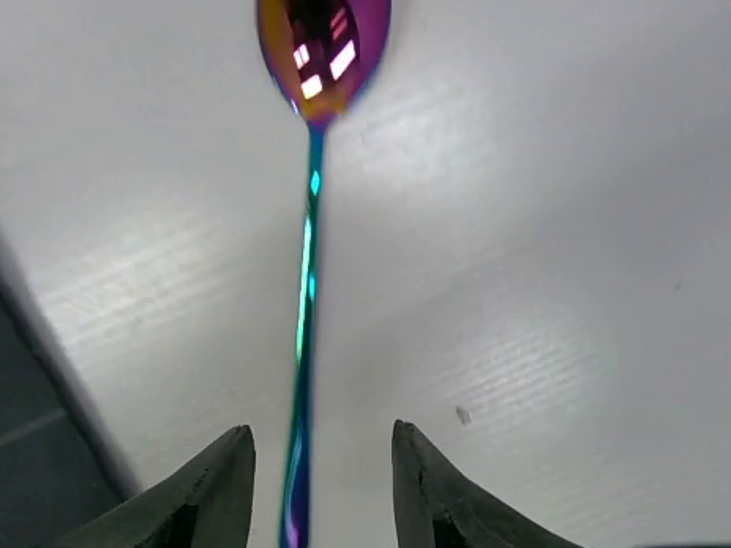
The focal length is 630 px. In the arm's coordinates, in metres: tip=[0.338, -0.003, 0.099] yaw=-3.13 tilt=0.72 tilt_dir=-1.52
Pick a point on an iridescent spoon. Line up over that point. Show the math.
Iridescent spoon: at (321, 22)
Going straight down, the gripper lands at: (337, 382)
Offset right in the image ≈ -0.002 m
Offset up in the image ≈ 0.109 m
Image right, in the arm's axes = (cos(yaw), sin(yaw)) = (cos(-3.13), sin(-3.13)) = (-1.000, -0.012)
Image up, in the arm's axes = (-sin(yaw), cos(yaw)) = (0.012, -1.000)
Move = offset right × image right + offset up × image up = -0.002 × (-1.000, -0.012) + 0.109 × (0.012, -1.000) = (0.003, -0.109) m
New position = tip + move = (0.338, -0.003) + (0.003, -0.109) = (0.341, -0.112) m
Distance to move = √(0.003² + (-0.109)²) = 0.109 m
Lined up to begin with (within 0.02 m)? 0.109 ≥ 0.02, so no
